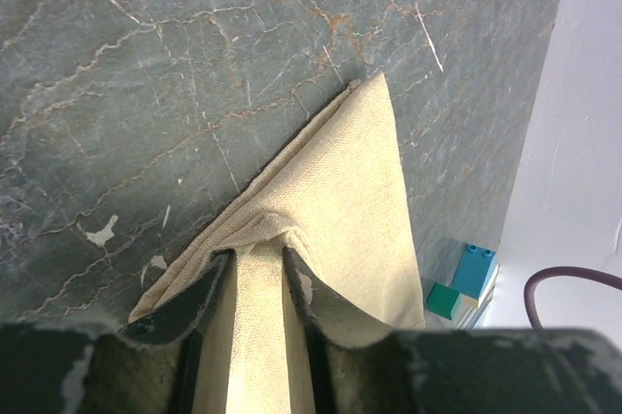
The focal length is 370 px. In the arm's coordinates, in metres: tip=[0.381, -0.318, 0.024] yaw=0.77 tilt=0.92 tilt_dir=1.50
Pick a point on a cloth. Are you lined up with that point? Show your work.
Cloth: at (320, 206)
Going straight down, the gripper lands at: (249, 251)
Offset right in the image: about 0.051 m
Offset up in the image: about 0.006 m
Image right, in the arm's axes = (cos(yaw), sin(yaw)) = (cos(0.77), sin(0.77)) = (0.718, 0.696)
Image up, in the arm's axes = (-sin(yaw), cos(yaw)) = (-0.696, 0.718)
Move = offset right * image right + offset up * image up = 0.051 * (0.718, 0.696) + 0.006 * (-0.696, 0.718) = (0.032, 0.040) m
Goal = tip + move = (0.381, -0.318) + (0.032, 0.040) = (0.413, -0.278) m
Distance to move = sqrt(0.032^2 + 0.040^2) = 0.051 m
Lined up (within 0.02 m)? 0.051 >= 0.02, so no
